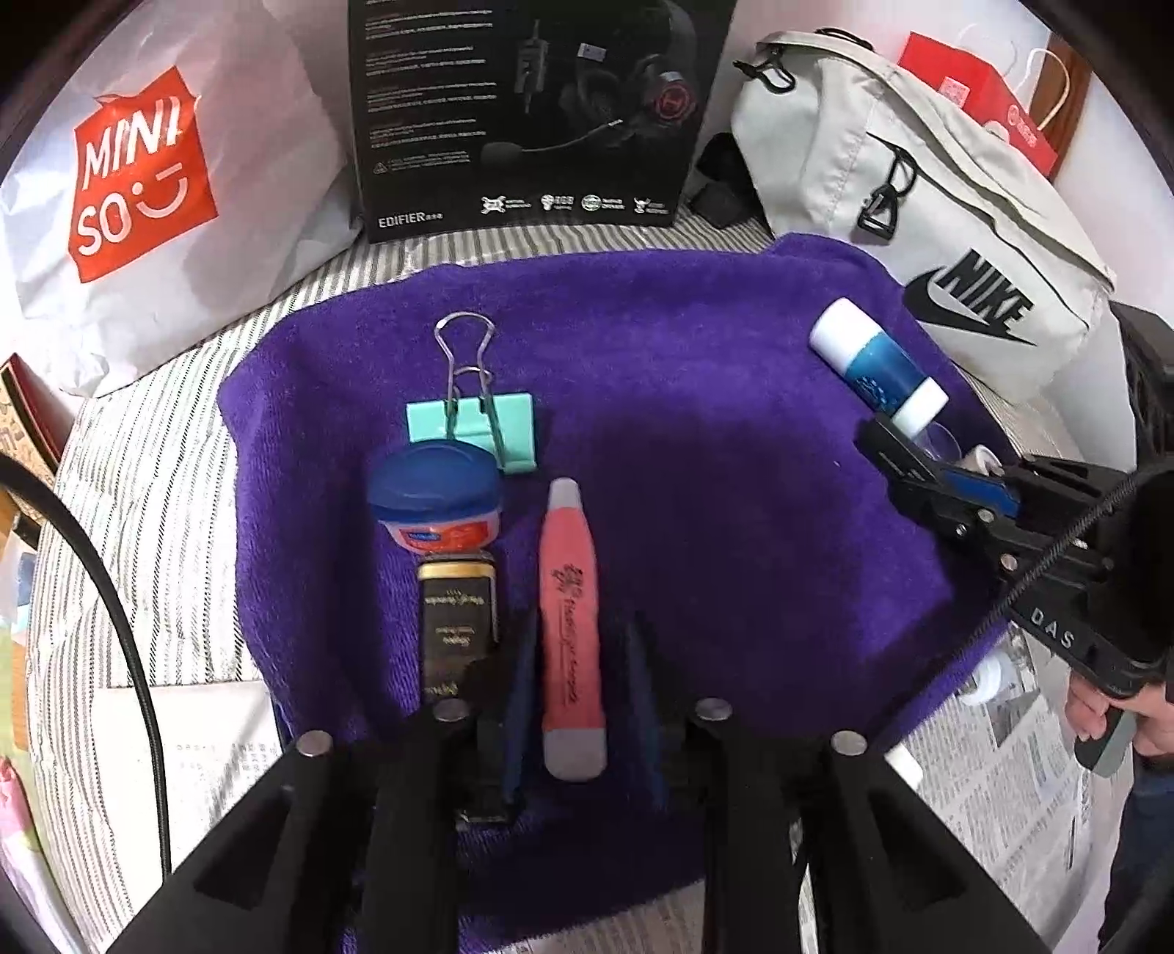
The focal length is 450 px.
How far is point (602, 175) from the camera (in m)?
0.23
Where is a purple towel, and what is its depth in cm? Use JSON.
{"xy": [739, 518], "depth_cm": 15.4}
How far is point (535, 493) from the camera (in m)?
0.15
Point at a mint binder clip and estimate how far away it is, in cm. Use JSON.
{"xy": [495, 422], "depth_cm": 14.1}
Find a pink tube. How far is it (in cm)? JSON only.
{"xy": [569, 584], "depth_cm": 12.4}
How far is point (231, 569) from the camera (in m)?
0.13
